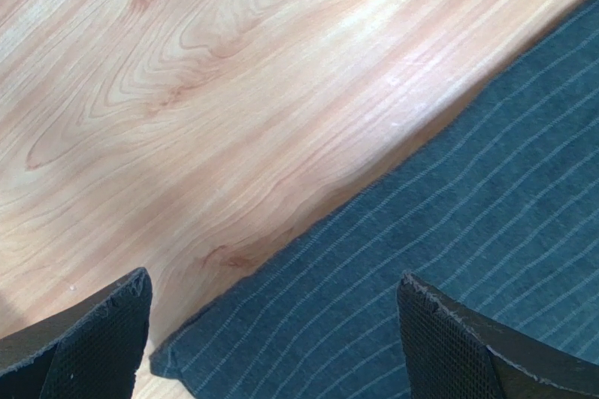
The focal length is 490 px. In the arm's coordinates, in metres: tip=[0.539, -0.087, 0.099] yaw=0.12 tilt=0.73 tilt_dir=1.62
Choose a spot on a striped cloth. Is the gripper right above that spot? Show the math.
Striped cloth: at (564, 212)
Going straight down, the gripper lands at: (263, 236)
Error right in the image ≈ 0.142 m
Error up in the image ≈ 0.013 m
Image right, in the arm's axes = (cos(yaw), sin(yaw)) = (cos(0.12), sin(0.12)) = (0.993, 0.120)
Image up, in the arm's axes = (-sin(yaw), cos(yaw)) = (-0.120, 0.993)
Move = error right · image right + error up · image up = 0.142 · (0.993, 0.120) + 0.013 · (-0.120, 0.993) = (0.139, 0.030) m
Target = tip + move = (0.539, -0.087) + (0.139, 0.030) = (0.678, -0.057) m
Distance to move = √(0.139² + 0.030²) = 0.142 m
Lined up (within 0.02 m)? 0.142 ≥ 0.02, so no
